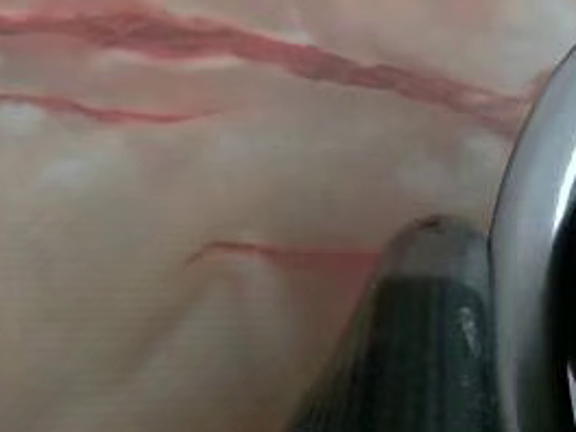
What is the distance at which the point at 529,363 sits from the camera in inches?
3.26

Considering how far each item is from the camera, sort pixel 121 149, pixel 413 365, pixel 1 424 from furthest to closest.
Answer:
pixel 121 149, pixel 1 424, pixel 413 365

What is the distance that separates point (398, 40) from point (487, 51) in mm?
18

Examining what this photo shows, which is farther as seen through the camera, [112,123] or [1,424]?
[112,123]

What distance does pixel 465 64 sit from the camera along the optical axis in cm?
16.5

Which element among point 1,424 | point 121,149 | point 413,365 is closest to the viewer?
point 413,365

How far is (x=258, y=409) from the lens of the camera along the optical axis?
12.3cm

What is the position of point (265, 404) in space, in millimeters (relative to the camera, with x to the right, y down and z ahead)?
(-3, 26, 124)

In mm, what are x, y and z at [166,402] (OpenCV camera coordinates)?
(-15, 24, 121)

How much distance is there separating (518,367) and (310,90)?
0.083 m

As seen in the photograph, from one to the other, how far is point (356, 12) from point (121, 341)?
0.257ft

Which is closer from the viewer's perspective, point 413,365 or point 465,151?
point 413,365

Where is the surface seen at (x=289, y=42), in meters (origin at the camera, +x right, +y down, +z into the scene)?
(0.001, -0.031, 0.160)

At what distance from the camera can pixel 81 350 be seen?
12.3 centimetres

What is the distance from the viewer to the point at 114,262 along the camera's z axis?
131mm

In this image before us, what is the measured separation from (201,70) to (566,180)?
0.076 m

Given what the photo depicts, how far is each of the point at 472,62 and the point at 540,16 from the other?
0.93 inches

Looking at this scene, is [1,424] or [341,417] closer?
[341,417]

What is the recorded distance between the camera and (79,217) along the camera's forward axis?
5.27 inches

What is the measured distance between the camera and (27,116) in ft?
0.464

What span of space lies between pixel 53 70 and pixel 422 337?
98mm

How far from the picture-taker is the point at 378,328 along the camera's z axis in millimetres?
69

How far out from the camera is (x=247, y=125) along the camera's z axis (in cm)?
14.8
